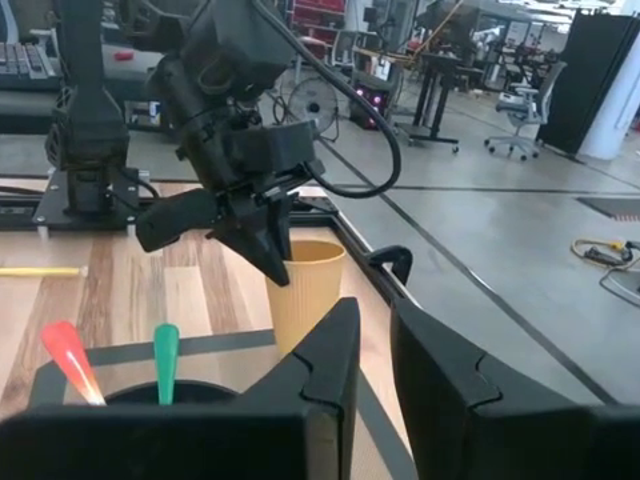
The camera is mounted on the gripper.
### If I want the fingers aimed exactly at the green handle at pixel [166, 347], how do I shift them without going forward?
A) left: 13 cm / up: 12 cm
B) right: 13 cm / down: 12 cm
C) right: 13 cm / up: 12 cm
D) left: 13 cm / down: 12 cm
D

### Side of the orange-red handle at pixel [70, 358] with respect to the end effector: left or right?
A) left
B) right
A

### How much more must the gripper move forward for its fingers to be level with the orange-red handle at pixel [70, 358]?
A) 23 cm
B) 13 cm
B

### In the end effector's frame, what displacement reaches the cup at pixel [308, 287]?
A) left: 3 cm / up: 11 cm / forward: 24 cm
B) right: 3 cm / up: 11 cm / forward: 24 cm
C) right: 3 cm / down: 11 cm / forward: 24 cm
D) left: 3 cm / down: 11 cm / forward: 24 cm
D

